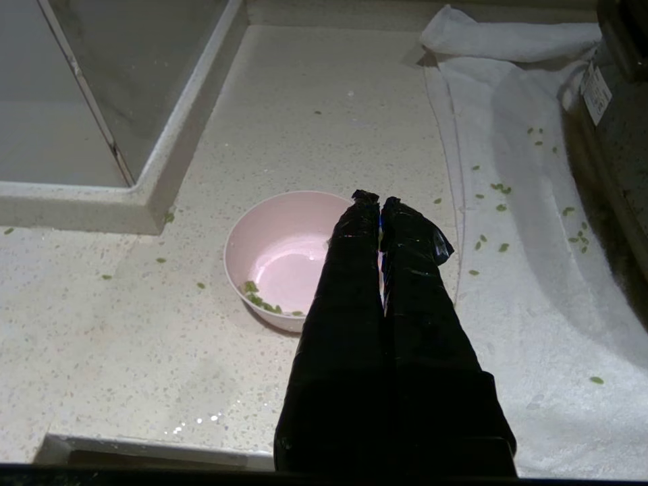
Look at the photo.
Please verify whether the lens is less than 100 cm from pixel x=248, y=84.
yes

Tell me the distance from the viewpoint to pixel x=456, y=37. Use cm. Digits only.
51.9

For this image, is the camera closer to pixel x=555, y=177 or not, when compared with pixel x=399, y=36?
yes

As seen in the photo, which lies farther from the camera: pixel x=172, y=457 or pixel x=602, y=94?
pixel x=602, y=94

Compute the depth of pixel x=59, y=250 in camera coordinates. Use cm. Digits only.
40.4

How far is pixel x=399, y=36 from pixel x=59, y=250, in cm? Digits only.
48.4

